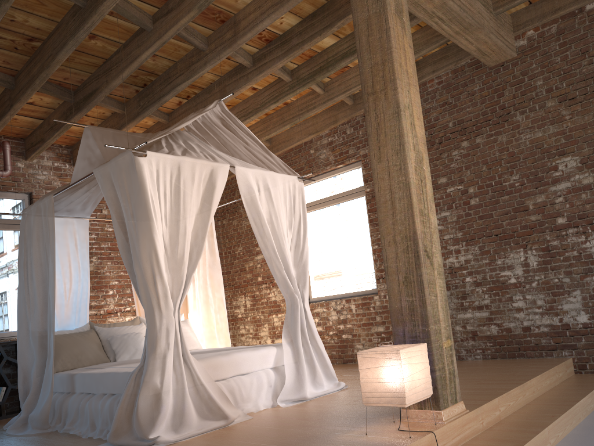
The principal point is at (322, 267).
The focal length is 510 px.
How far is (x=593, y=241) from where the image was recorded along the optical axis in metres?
4.96

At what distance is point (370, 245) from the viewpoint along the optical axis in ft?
22.3

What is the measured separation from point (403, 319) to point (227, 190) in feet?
19.4

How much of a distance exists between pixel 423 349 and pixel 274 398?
5.97ft

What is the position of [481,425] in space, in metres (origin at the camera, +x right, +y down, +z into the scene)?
(1.07, 1.06, 3.41)

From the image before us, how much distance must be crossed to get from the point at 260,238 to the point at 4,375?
3.50m

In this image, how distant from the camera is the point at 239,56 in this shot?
519 centimetres

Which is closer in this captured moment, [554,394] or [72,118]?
[554,394]

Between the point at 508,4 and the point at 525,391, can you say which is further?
the point at 508,4

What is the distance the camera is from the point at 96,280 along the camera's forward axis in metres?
6.96

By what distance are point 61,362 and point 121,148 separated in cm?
242

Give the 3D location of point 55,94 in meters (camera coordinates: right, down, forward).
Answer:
(-2.81, -1.81, 5.37)

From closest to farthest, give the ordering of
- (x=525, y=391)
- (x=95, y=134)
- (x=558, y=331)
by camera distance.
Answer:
(x=525, y=391)
(x=95, y=134)
(x=558, y=331)

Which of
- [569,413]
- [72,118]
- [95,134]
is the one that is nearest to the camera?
[569,413]

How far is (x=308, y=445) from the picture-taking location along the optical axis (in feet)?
9.78

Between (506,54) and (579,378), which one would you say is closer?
(579,378)

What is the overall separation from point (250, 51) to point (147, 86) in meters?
1.27

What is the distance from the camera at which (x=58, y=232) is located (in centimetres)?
541

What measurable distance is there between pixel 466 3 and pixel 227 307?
19.1ft

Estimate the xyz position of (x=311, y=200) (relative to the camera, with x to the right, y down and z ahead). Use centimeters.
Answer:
(-17, -97, 747)

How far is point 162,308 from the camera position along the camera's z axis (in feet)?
12.2

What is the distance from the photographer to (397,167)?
333cm

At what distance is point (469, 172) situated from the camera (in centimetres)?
578
